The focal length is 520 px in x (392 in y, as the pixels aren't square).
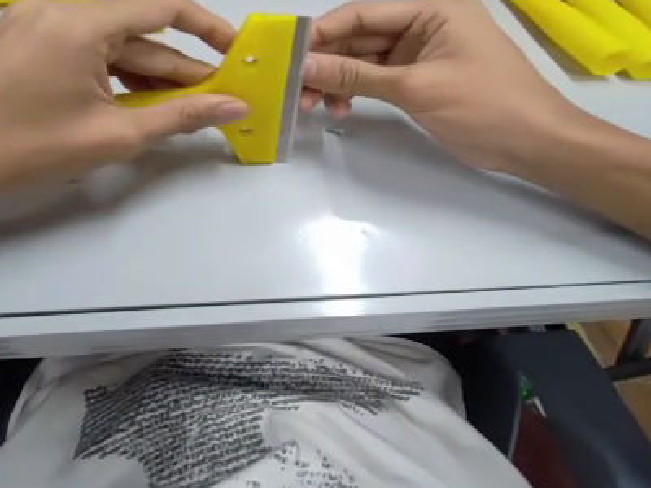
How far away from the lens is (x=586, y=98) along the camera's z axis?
33.2cm

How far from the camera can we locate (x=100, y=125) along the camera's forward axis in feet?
0.556

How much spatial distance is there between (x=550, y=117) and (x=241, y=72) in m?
0.123

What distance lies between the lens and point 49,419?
390 mm

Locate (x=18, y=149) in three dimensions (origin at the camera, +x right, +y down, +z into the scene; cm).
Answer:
(-10.3, -4.1, 16.1)

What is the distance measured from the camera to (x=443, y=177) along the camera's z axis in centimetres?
26.9

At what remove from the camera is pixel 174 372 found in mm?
385

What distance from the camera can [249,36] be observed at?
18.5 cm

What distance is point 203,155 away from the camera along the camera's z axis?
252 millimetres

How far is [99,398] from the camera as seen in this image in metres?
0.401

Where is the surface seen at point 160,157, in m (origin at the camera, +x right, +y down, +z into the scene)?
(-0.082, -0.056, 0.247)

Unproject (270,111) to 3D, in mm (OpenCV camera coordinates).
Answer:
(-25, -79, 224)

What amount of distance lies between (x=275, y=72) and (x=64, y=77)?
0.085m

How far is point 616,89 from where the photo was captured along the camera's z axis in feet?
1.115
